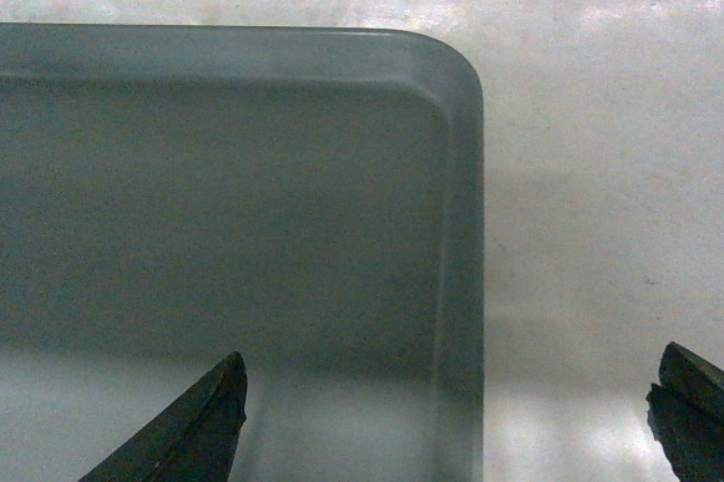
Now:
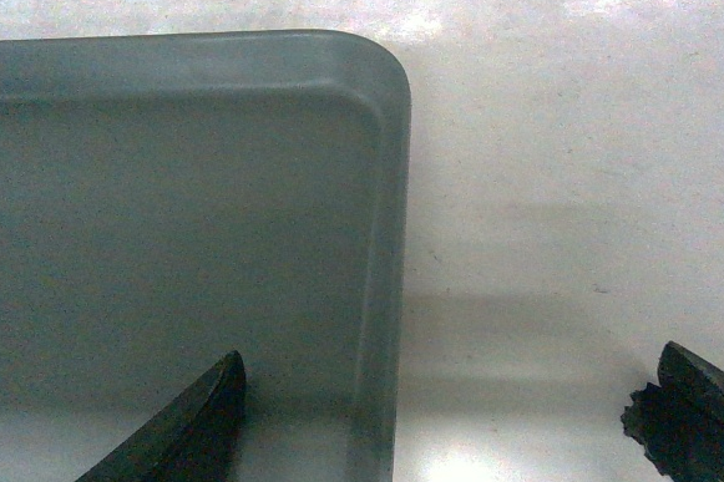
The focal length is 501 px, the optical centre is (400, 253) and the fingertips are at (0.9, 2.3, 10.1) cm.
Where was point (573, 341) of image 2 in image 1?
[626, 327]
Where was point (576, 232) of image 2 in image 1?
[628, 229]
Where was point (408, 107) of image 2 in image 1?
[480, 108]
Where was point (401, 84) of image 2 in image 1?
[474, 86]
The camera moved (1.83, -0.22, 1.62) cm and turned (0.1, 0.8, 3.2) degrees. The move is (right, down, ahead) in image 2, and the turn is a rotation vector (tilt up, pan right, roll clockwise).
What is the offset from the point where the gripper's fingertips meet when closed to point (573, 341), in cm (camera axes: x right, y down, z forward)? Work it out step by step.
Same point in image 1: (626, 327)
Lens distortion: small
Corrected for the turn = (626, 327) rotated by (-0.1, -0.8, -3.2) degrees = (621, 315)
Shift in x = 621 − 573 = 48 px
Pixels from centre = 621 − 400 = 221 px
Depth = (focal length × move right − pixels from centre × move ahead) / shift = (501 × 1.83 − 221 × 1.62) / 48 = (916.83 − 358.02) / 48 = 558.81 / 48 = 11.6 cm
Right of the camera = (x − centre x) × depth / focal length = (573 − 400) × 11.6 / 501 = 4.0 cm
Down from the camera = (y − centre y) × depth / focal length = (341 − 253) × 11.6 / 501 = 2.0 cm
Offset = (right, down, depth) − fingertips = (4.0, 2.0, 11.6) − (0.9, 2.3, 10.1) = (3.1, -0.3, 1.5) cm
Between the fingers? maybe
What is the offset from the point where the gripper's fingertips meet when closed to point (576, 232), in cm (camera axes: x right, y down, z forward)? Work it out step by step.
Same point in image 1: (628, 229)
Lens distortion: small
Corrected for the turn = (628, 229) rotated by (-0.1, -0.8, -3.2) degrees = (618, 218)
Shift in x = 618 − 576 = 42 px
Pixels from centre = 618 − 400 = 218 px
Depth = (focal length × move right − pixels from centre × move ahead) / shift = (501 × 1.83 − 218 × 1.62) / 42 = (916.83 − 353.16) / 42 = 563.67 / 42 = 13.4 cm
Right of the camera = (x − centre x) × depth / focal length = (576 − 400) × 13.4 / 501 = 4.7 cm
Down from the camera = (y − centre y) × depth / focal length = (232 − 253) × 13.4 / 501 = -0.6 cm
Offset = (right, down, depth) − fingertips = (4.7, -0.6, 13.4) − (0.9, 2.3, 10.1) = (3.8, -2.9, 3.3) cm
Between the fingers? no
